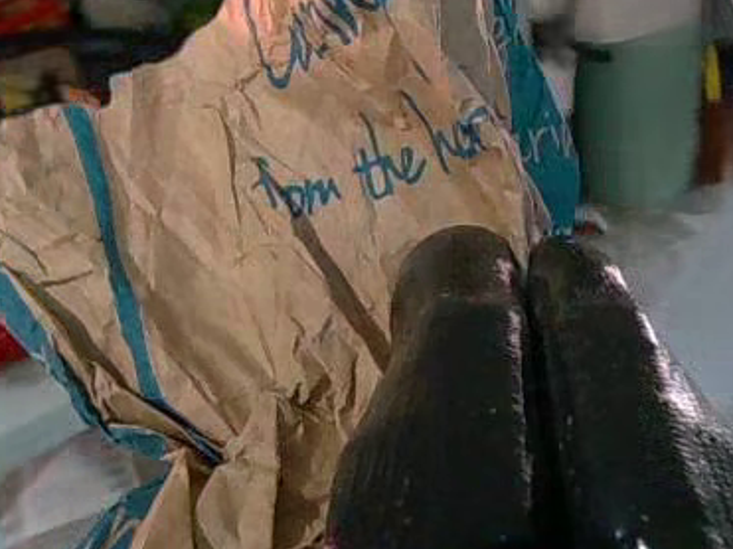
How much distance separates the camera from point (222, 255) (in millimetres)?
130

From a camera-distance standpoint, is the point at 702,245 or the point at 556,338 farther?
the point at 702,245

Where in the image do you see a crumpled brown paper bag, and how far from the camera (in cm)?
[251,226], 12.9 cm

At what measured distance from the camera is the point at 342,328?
0.12 m

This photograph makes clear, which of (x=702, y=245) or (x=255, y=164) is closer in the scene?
(x=255, y=164)

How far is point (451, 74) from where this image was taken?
0.11 metres

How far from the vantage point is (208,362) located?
0.13 metres

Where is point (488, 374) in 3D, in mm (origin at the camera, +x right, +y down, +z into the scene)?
(10, 8, 65)

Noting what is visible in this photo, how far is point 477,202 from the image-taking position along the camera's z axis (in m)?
0.11

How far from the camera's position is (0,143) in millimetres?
145

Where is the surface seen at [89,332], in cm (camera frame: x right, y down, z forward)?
(-4.3, 0.9, 13.3)

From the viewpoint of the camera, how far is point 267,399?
0.388 feet

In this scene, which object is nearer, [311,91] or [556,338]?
[556,338]

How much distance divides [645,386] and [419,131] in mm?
61

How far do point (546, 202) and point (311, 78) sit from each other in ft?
0.14

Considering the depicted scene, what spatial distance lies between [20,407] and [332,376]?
86.7cm

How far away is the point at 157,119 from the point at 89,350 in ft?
0.13

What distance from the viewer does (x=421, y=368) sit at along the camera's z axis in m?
0.07
